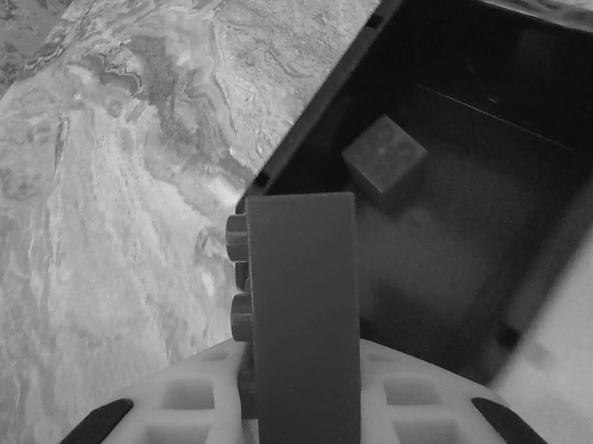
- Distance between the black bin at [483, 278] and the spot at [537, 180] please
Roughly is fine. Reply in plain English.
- In the real scene, the black bin at [483, 278] and the spot at [537, 180] are separated by 6 cm, point to point.
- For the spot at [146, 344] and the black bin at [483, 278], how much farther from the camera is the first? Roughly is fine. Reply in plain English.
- Measured from the camera, the spot at [146, 344] sits behind the black bin at [483, 278] by 6 cm.
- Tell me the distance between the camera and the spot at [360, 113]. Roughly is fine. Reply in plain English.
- The spot at [360, 113] lies at roughly 19 cm from the camera.
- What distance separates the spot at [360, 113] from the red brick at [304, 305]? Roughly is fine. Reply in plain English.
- The red brick at [304, 305] lies at a distance from the spot at [360, 113] of about 15 cm.
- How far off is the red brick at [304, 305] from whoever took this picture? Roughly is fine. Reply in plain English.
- The estimated depth of the red brick at [304, 305] from the camera is 6 cm.
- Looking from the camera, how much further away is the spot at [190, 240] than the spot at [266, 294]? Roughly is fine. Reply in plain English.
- From the camera, the spot at [190, 240] is more distant than the spot at [266, 294] by 20 cm.
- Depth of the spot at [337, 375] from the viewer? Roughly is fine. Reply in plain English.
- Seen from the camera, the spot at [337, 375] lies at a depth of 6 cm.
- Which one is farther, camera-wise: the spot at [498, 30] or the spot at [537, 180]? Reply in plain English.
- Depth comparison of the spot at [498, 30] and the spot at [537, 180]: the farther is the spot at [537, 180].
